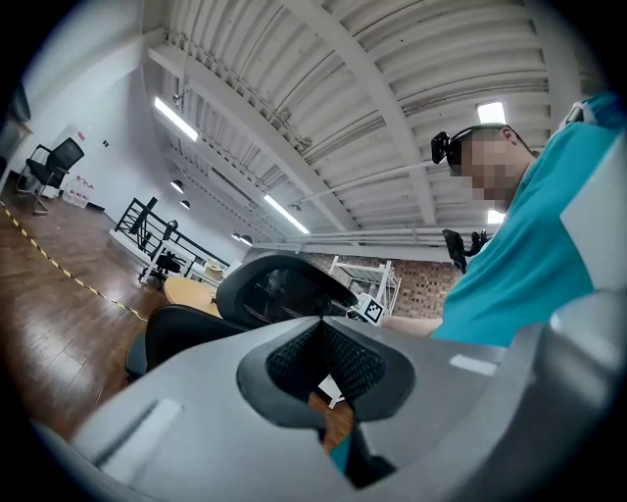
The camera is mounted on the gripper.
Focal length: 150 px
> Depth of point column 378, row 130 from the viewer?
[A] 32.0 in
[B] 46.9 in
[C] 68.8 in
C
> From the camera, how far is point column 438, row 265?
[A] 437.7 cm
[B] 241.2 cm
B
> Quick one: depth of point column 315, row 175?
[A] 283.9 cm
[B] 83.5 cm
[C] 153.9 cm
A
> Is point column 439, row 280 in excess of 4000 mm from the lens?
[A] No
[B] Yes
A
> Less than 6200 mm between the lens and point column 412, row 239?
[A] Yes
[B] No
A
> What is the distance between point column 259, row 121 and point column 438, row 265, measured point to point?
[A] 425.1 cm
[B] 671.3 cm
A
